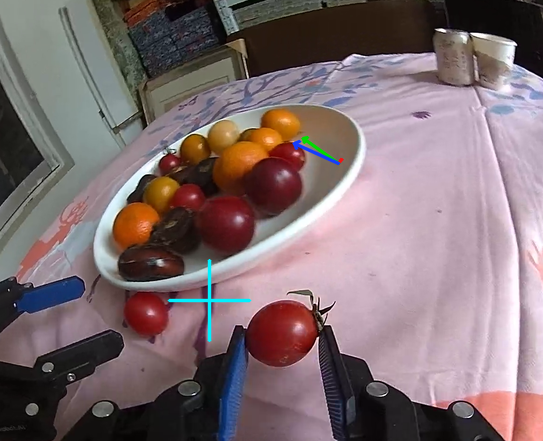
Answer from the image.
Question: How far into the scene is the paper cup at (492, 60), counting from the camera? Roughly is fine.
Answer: 28 centimetres

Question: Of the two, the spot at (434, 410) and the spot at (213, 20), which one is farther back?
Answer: the spot at (213, 20)

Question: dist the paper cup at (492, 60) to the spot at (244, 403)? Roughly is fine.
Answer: 50 centimetres

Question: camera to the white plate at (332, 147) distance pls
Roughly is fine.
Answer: 24 centimetres

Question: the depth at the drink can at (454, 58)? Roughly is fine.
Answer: 32 centimetres

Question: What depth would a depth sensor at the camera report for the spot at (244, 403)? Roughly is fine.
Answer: 12 centimetres

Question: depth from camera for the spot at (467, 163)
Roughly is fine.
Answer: 21 centimetres

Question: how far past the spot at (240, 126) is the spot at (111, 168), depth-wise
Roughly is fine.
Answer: 15 centimetres

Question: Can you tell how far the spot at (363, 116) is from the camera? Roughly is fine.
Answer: 32 centimetres

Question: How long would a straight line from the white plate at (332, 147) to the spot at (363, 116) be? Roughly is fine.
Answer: 12 centimetres

